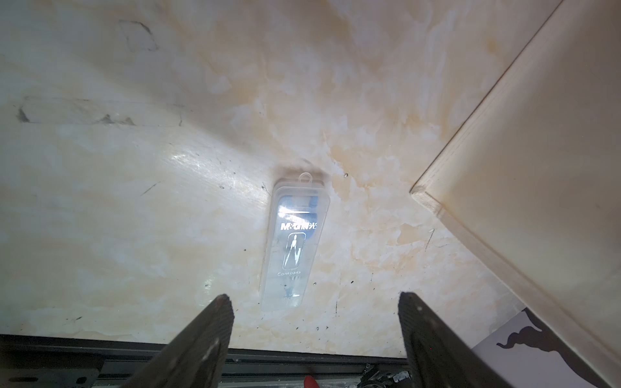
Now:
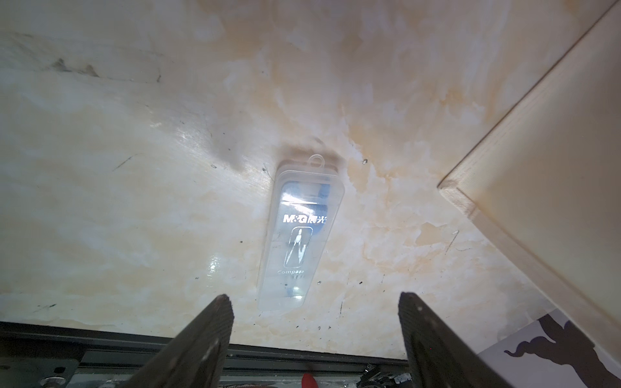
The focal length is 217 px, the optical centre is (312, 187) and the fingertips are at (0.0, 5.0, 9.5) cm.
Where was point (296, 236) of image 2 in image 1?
[292, 241]
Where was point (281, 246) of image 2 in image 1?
[279, 250]
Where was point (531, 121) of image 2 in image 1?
[478, 135]
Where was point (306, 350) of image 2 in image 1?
[306, 352]
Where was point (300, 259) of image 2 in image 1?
[296, 261]
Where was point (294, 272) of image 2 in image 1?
[291, 273]
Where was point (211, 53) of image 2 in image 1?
[220, 102]
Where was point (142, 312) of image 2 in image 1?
[157, 321]
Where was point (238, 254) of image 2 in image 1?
[242, 261]
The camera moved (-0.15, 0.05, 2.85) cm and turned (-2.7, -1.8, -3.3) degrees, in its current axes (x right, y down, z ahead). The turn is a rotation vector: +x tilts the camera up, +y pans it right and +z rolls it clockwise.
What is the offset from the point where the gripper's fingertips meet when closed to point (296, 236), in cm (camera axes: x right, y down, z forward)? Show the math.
Match in image 1: (292, 241)
Lens distortion: small
With the camera's turn undone = (292, 241) rotated by (2.7, 1.8, 3.3) degrees = (296, 229)
Shift in y = 229 - 236 = -7 px, too small to triangulate
Depth ≈ 14.6 cm
Right of the camera ≈ -1.1 cm
Down from the camera ≈ 3.1 cm
From the fingertips = (right, down, depth) - fingertips = (-1.1, 3.1, 14.6) - (0.0, 5.0, 9.5) = (-1.1, -1.9, 5.1) cm
Between the fingers? no
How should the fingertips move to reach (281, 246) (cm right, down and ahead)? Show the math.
Match in image 1: (279, 250)
Lens distortion: small
With the camera's turn undone = (279, 250) rotated by (2.7, 1.8, 3.3) degrees = (283, 237)
Shift in y = 237 - 246 = -9 px, too small to triangulate
Depth ≈ 14.5 cm
Right of the camera ≈ -2.1 cm
Down from the camera ≈ 3.7 cm
From the fingertips = (right, down, depth) - fingertips = (-2.1, 3.7, 14.5) - (0.0, 5.0, 9.5) = (-2.1, -1.3, 5.0) cm
Between the fingers? no
